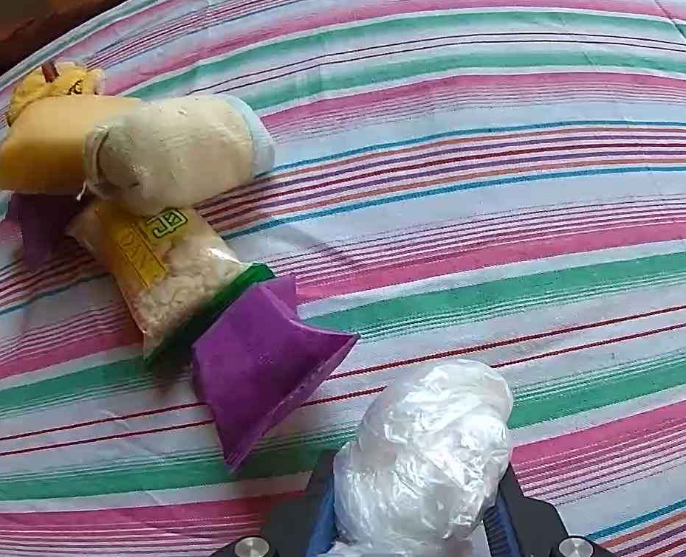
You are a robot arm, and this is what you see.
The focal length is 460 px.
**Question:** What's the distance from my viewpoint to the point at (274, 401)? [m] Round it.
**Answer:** 0.13 meters

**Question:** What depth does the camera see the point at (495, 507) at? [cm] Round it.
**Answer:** 8 centimeters

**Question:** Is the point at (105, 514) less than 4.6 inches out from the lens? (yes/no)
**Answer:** no

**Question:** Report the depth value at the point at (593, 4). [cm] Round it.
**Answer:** 23 centimeters

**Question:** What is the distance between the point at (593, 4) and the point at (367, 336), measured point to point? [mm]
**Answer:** 273 millimeters

